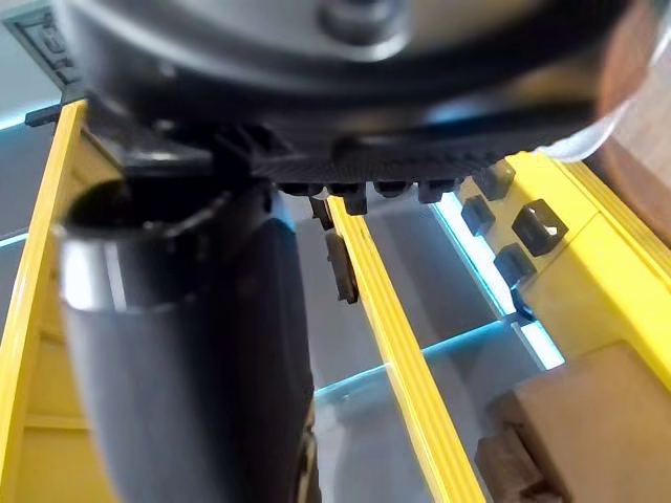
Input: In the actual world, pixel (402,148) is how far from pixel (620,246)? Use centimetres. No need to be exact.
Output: 84 centimeters
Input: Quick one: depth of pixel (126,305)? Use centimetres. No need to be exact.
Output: 4 centimeters
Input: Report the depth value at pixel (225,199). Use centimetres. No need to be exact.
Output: 5 centimeters
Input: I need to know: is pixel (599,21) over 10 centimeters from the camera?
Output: No
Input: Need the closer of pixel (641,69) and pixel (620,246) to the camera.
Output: Pixel (641,69)
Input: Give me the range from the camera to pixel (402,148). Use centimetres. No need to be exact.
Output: 6 centimeters
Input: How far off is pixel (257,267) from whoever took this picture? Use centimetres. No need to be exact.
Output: 6 centimeters
